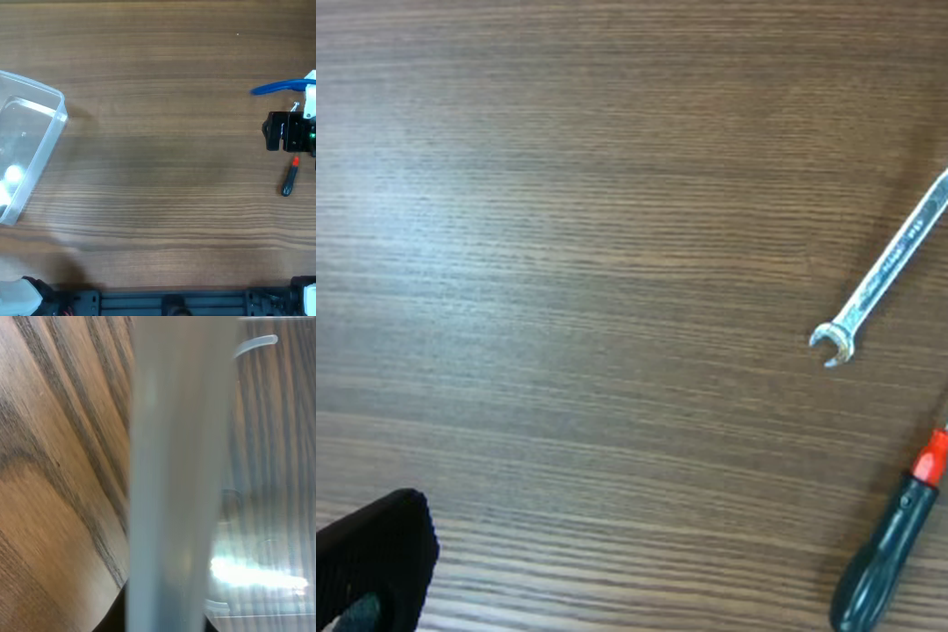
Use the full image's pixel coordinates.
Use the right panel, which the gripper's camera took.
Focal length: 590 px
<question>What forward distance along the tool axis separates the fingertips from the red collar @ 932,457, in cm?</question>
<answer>13.3 centimeters</answer>
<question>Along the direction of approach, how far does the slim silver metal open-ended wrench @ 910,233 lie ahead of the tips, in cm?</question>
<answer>17.4 centimeters</answer>
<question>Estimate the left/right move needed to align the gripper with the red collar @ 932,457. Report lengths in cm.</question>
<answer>right 9.2 centimeters</answer>
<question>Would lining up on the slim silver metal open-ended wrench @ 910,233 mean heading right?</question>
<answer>yep</answer>
